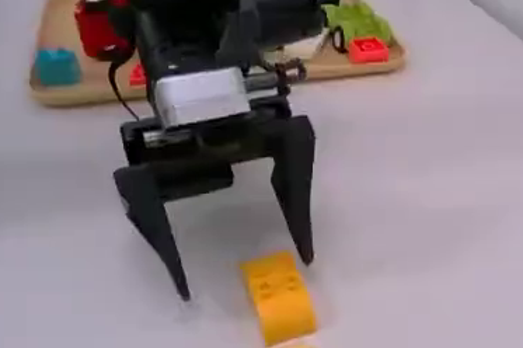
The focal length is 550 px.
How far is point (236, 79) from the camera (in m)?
0.266
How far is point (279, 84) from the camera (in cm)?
34.1
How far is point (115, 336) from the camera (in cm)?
32.0
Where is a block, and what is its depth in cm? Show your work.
Position in the image: (276, 291)
Opposite edges: (254, 305), (305, 288)
Apparent size = √((305 − 254)² + (305 − 288)²) = 54 px
Physical size ≈ 3.1 cm
Distance = focal length × physical size ÷ apparent size = 550 × 3.1 ÷ 54 = 31.6 cm
